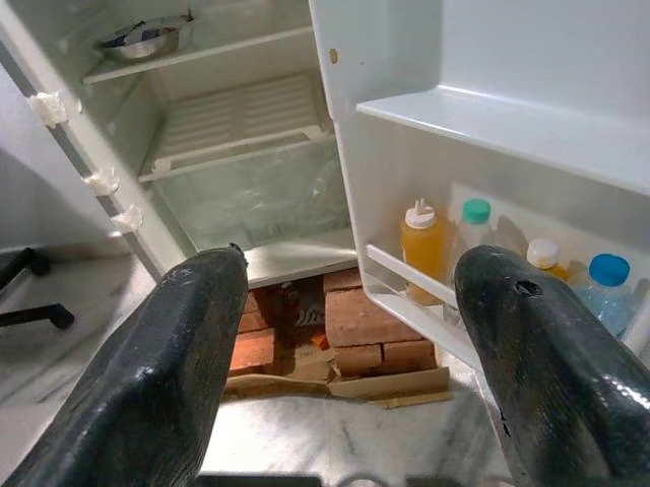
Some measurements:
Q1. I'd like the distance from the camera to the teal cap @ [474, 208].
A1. 47.3 cm

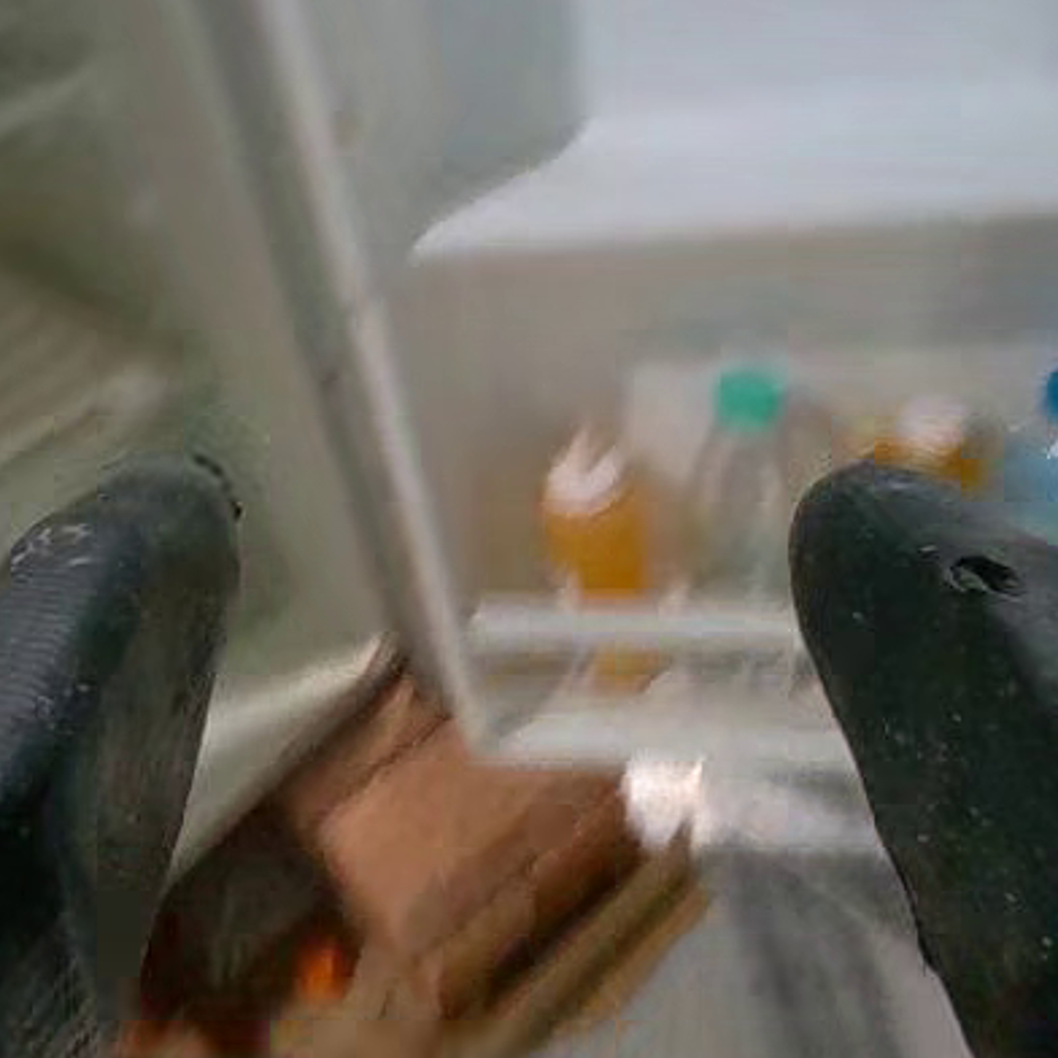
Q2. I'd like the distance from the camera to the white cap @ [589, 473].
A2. 54.7 cm

